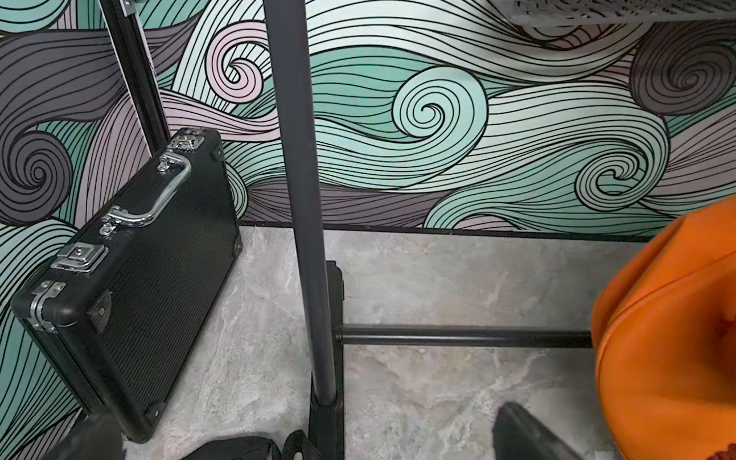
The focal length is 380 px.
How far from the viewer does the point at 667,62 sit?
0.55 m

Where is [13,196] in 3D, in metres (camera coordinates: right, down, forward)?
(-0.374, -0.032, 0.347)

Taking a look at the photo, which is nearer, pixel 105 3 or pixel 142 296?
pixel 142 296

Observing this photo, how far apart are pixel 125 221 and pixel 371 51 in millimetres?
387

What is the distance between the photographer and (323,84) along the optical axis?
0.56 m

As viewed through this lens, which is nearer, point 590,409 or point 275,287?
point 590,409

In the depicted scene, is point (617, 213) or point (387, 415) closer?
point (387, 415)

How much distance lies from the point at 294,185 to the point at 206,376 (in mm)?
332

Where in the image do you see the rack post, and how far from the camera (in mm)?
(299,147), 229 mm

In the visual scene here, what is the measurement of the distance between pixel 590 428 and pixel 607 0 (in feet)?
1.29

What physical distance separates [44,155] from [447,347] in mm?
529

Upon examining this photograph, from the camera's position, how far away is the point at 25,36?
344mm

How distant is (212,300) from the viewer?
514mm

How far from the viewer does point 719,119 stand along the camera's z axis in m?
0.60

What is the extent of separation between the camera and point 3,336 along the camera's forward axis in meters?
0.35

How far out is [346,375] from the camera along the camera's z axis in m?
0.48

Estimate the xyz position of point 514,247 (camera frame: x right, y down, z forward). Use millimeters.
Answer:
(221, 24, 648)

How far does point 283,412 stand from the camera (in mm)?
442
